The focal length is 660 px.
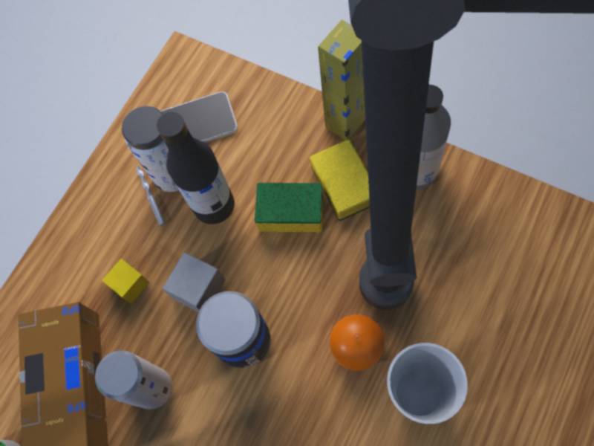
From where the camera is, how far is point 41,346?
0.807 meters

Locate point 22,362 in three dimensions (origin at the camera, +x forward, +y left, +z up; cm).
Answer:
(80.2, 33.2, -16.9)

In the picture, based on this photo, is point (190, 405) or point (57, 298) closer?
point (190, 405)

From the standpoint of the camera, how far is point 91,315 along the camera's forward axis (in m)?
0.860

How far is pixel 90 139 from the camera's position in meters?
1.722

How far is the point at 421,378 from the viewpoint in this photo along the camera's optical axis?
82.0cm

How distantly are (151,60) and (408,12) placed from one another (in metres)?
1.588

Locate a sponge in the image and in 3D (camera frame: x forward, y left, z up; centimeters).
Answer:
(342, 179), at (89.3, -6.2, 5.9)

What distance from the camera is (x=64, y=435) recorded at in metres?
0.768

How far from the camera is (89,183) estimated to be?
3.144ft

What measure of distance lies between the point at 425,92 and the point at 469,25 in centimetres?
145.8

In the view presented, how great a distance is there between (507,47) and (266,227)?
110.8 centimetres

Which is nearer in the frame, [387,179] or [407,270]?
[387,179]

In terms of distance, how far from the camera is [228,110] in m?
0.972

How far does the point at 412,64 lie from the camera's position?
1.190 ft

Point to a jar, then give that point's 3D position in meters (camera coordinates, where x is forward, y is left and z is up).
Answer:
[148, 145], at (0.810, 0.181, 0.095)

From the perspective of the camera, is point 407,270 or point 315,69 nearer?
point 407,270

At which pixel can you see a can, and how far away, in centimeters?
(133, 380), 71.9 centimeters

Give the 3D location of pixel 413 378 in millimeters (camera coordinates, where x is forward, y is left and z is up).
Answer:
(821, -144, -193)

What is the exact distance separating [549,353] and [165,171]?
1.776ft
